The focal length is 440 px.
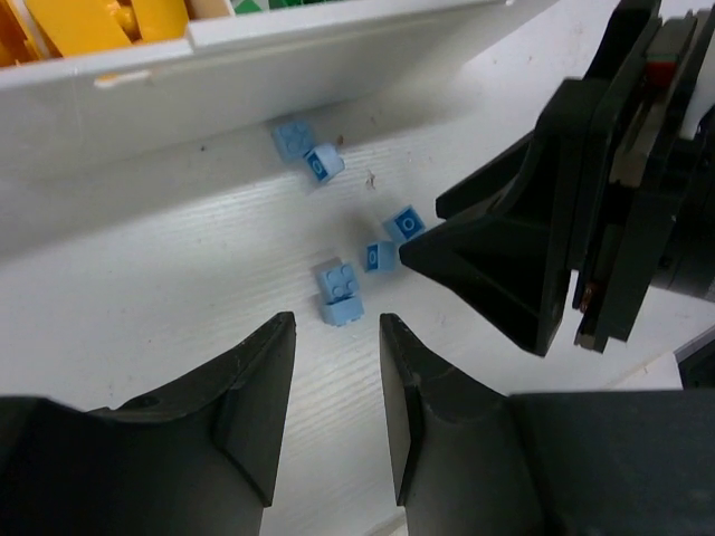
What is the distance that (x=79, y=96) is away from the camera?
0.380 ft

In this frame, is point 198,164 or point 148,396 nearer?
point 148,396

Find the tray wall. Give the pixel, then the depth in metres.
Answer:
(279,67), 0.150 metres

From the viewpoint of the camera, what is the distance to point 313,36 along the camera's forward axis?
135mm

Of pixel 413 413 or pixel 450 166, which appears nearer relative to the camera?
pixel 413 413

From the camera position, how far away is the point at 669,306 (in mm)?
334

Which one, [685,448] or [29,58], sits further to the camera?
[29,58]

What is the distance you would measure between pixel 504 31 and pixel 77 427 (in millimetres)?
247

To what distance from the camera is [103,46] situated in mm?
130

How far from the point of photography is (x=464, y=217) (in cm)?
17.1

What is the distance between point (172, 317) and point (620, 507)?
0.19 meters

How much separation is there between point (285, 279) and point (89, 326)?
8.5 cm

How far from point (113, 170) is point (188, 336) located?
0.08 metres

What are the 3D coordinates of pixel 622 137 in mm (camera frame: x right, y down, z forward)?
(63, -32, 103)

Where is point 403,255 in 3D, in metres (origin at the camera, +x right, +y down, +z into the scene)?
(0.021, -0.009, 0.208)

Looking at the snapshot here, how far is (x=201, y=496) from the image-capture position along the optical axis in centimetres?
6.4

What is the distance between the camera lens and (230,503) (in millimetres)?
75

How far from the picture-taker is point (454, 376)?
90mm
